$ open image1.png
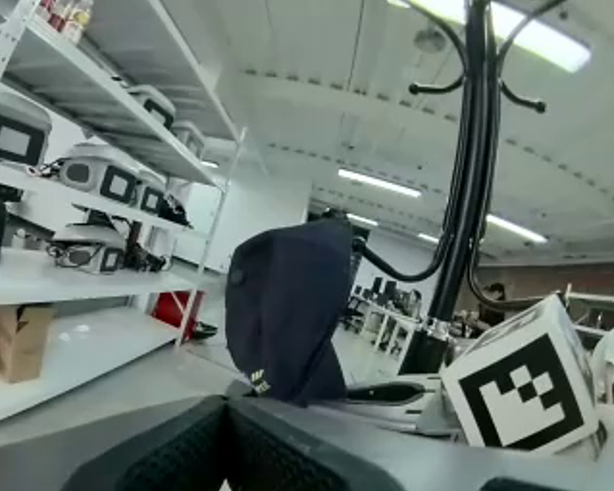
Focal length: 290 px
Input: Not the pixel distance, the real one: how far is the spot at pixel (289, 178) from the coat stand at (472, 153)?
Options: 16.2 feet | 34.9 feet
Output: 16.2 feet
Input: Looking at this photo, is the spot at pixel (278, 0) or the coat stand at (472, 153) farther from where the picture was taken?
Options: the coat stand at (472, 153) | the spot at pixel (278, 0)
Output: the spot at pixel (278, 0)
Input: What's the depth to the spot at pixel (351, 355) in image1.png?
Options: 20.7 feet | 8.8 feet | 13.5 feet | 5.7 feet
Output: 13.5 feet
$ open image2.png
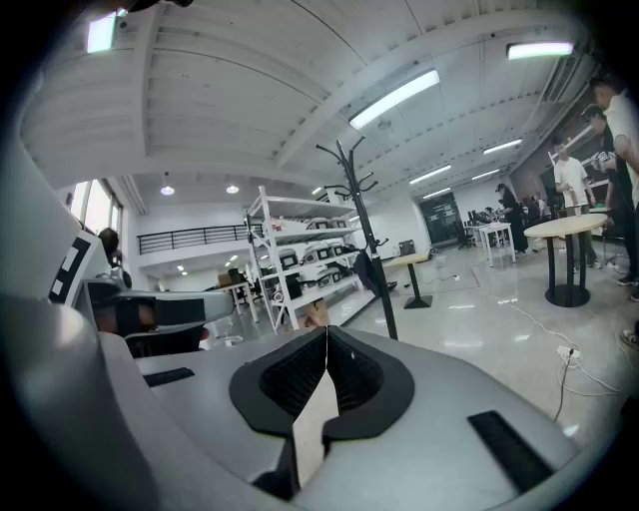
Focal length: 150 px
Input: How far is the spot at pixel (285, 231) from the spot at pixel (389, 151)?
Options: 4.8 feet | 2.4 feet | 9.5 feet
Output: 9.5 feet
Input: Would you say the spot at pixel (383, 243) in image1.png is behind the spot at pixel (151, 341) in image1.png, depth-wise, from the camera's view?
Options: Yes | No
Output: Yes
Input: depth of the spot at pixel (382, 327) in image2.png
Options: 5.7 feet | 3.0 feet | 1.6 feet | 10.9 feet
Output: 5.7 feet
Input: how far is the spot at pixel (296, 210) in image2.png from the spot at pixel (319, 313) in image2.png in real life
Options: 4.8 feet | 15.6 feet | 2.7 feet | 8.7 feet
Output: 4.8 feet
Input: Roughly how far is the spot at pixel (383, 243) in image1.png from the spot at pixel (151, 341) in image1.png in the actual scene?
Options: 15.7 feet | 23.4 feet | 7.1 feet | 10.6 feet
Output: 15.7 feet
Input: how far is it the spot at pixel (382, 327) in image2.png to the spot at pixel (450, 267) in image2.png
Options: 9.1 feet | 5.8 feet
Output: 9.1 feet
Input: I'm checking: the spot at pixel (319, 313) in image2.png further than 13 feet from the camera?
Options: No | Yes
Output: No
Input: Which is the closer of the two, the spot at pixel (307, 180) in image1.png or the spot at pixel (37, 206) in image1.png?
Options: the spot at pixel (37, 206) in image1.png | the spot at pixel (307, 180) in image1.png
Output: the spot at pixel (37, 206) in image1.png
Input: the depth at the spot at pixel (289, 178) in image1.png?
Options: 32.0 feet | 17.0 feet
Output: 17.0 feet
